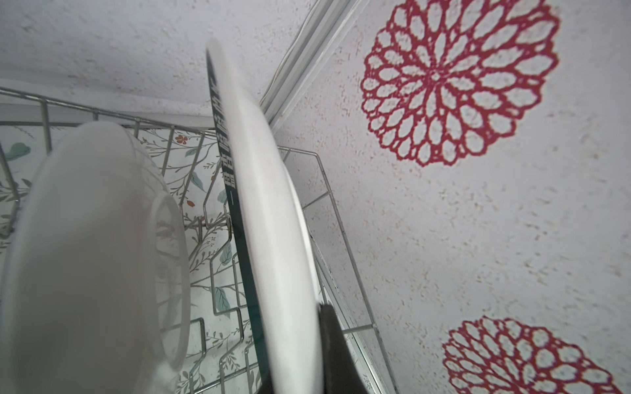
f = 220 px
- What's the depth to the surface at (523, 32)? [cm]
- 22.1 centimeters
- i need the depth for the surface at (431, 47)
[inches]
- 10.8 inches
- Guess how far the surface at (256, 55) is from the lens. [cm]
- 35.8 centimeters
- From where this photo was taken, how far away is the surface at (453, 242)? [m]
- 0.295 meters
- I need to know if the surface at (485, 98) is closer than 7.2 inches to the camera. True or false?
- false
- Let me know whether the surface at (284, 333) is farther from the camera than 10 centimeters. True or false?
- false
